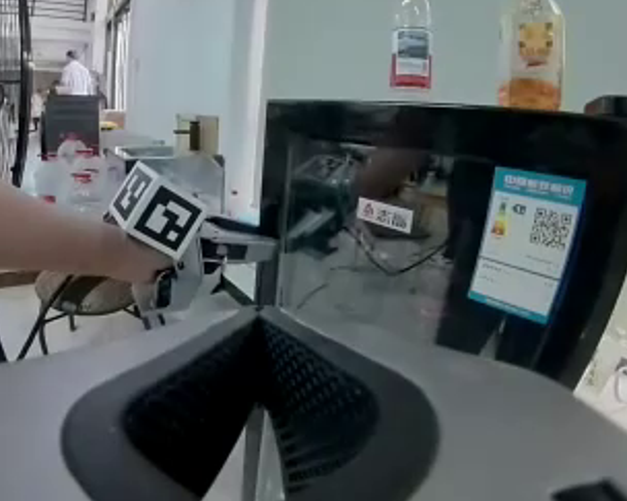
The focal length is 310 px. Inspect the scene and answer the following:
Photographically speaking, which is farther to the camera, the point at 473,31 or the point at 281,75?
the point at 281,75

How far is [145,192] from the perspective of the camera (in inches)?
10.43

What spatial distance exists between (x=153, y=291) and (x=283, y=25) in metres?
1.51

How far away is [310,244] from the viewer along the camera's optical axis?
0.38 m

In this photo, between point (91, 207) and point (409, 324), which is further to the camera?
point (91, 207)

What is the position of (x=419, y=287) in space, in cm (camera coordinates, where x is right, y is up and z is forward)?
(10.0, -3.7, 30.3)

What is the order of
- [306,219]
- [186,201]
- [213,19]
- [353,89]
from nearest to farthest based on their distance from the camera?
[186,201] < [306,219] < [353,89] < [213,19]

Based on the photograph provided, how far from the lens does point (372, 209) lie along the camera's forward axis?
0.31 m

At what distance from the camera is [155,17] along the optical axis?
1912mm

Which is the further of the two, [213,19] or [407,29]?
[213,19]

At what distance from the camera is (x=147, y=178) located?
273 mm

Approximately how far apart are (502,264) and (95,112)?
2983mm

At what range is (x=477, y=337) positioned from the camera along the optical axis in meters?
0.28

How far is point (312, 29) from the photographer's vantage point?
1.19 meters

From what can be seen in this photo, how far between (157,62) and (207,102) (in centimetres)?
103.8

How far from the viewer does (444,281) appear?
0.937ft

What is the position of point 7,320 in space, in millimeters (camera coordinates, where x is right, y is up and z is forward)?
(-1491, -470, 1182)

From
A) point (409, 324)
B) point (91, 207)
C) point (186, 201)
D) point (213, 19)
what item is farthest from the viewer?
point (91, 207)

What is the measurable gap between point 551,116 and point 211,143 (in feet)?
5.33

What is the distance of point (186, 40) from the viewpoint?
1593 mm

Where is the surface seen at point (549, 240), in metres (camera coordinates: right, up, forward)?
(0.175, -0.002, 0.214)

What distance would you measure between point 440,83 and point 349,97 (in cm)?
38.9

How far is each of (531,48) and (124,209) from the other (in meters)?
0.49
